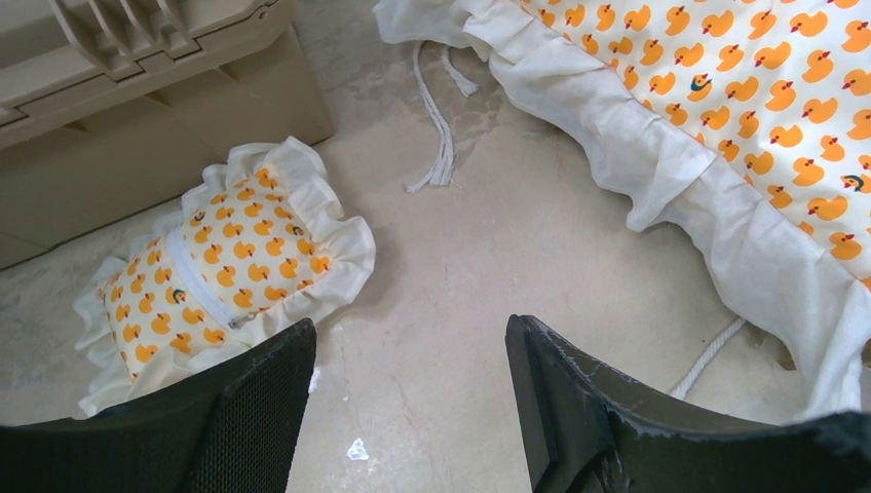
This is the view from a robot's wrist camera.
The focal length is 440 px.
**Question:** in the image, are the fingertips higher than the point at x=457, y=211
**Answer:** no

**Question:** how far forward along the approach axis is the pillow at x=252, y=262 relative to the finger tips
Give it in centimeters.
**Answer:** ~14.5 centimeters

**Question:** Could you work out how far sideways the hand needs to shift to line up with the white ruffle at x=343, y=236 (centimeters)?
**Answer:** left by 7.3 centimeters

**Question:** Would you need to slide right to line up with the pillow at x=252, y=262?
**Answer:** no

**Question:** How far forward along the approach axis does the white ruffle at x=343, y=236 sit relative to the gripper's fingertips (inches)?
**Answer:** ~6.7 inches

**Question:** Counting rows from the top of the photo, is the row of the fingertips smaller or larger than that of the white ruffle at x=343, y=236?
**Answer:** larger

